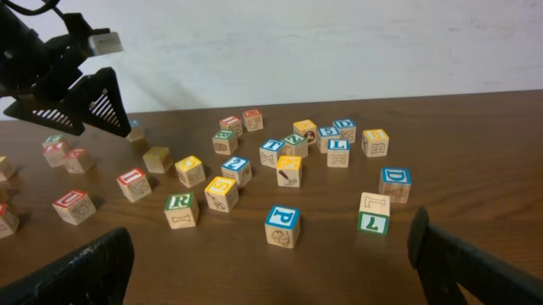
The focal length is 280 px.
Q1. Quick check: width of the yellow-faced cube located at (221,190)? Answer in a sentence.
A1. The real-world width of the yellow-faced cube located at (221,190) is close to 0.044 m.

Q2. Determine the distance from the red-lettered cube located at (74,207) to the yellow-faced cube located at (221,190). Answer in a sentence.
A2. Between the red-lettered cube located at (74,207) and the yellow-faced cube located at (221,190), the distance is 0.187 m.

